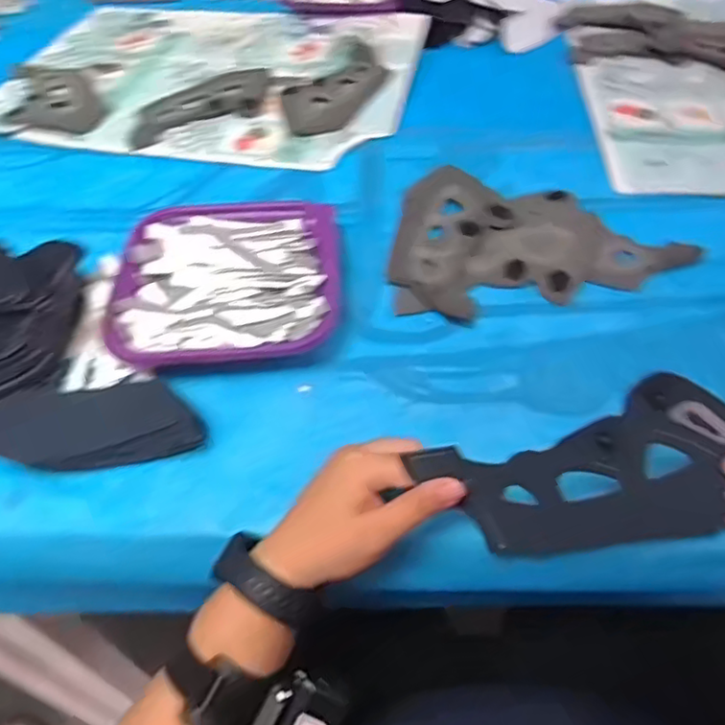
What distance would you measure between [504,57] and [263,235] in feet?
1.779

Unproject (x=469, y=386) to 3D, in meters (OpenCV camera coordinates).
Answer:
(0.085, 0.018, 0.498)

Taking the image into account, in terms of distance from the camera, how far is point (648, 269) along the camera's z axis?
1.865 ft

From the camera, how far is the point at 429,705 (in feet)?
1.640

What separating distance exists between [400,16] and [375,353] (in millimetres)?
644

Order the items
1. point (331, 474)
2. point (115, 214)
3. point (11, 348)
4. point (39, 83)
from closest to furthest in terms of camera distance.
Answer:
point (331, 474) → point (11, 348) → point (115, 214) → point (39, 83)

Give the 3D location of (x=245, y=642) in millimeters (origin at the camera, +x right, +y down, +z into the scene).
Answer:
(-63, 151, 366)

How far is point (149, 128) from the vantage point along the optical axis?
770 millimetres

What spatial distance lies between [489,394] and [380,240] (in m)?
0.208

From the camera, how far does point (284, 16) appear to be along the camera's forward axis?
96.9cm

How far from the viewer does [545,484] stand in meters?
0.387

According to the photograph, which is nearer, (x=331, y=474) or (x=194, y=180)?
(x=331, y=474)

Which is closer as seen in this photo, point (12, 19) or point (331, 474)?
point (331, 474)

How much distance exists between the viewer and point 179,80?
853 millimetres

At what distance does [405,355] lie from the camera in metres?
0.520

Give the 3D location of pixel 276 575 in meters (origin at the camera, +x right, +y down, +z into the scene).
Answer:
(-0.047, 0.118, 0.369)

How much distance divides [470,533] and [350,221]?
345mm

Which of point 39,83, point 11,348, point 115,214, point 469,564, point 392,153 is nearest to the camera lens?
point 469,564

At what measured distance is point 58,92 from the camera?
83.7 centimetres

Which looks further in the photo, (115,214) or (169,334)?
(115,214)

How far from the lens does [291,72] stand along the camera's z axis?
84.3 cm

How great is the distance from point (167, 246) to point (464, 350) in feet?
0.924

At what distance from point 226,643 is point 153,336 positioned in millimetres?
239
